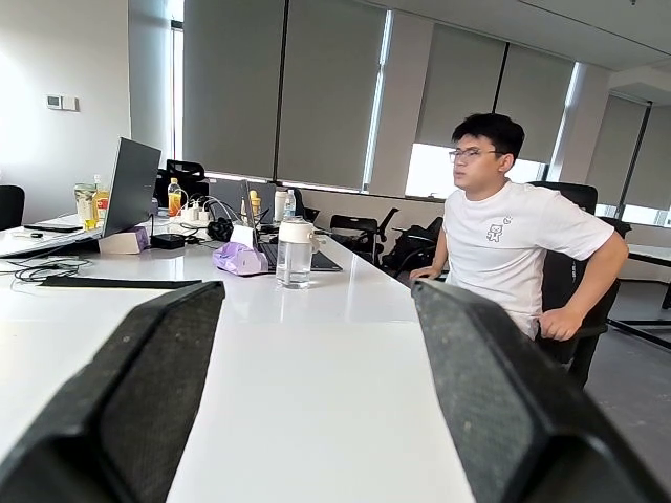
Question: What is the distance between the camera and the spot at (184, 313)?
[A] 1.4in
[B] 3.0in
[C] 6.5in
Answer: B

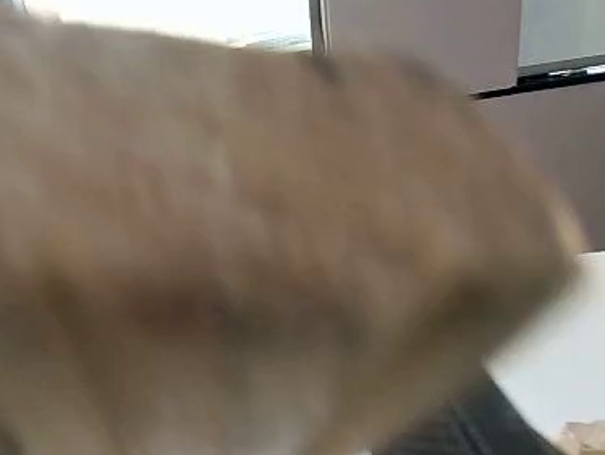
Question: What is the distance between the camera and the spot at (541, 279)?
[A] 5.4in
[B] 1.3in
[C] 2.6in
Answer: C

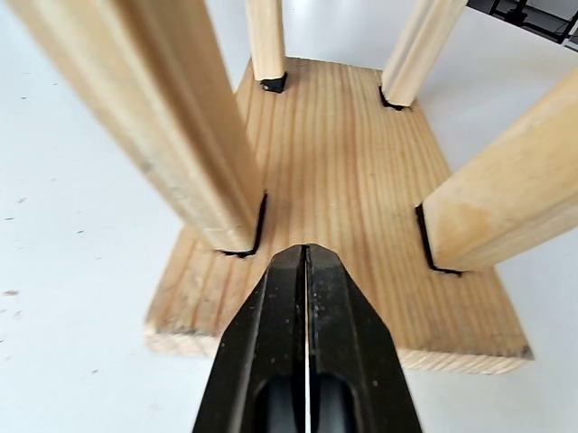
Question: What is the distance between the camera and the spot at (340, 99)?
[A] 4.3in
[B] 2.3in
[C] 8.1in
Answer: C

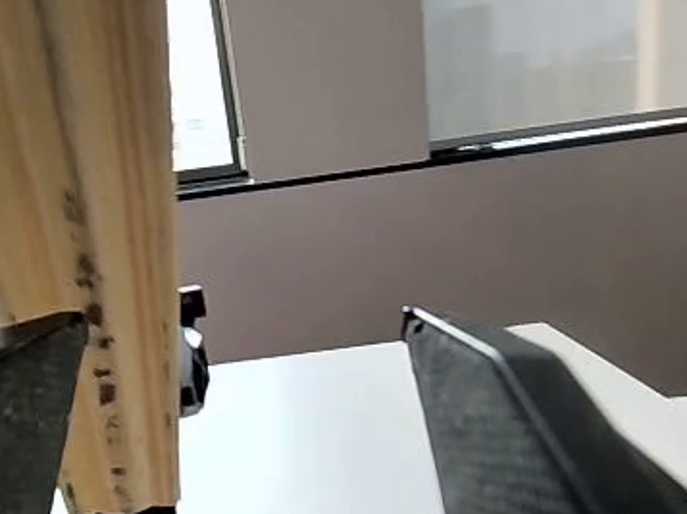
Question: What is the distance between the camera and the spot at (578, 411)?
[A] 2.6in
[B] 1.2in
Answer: A

